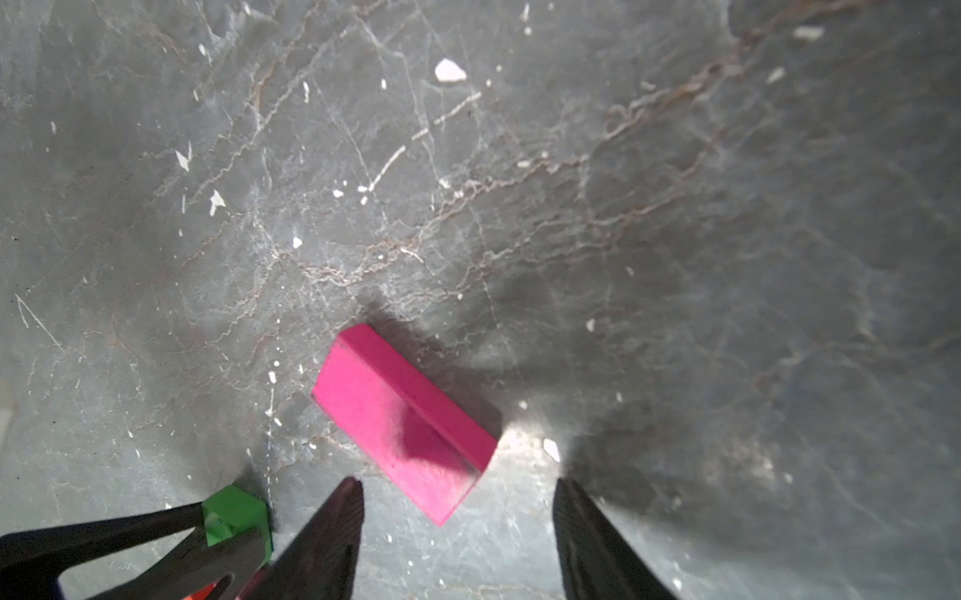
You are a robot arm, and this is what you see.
The lone magenta block: how wide?
=> 3.0 centimeters
Looking at this picture, how long is the lone magenta block?
=> 5.8 centimeters
What's the depth of the lone magenta block in this frame?
=> 10.1 centimeters
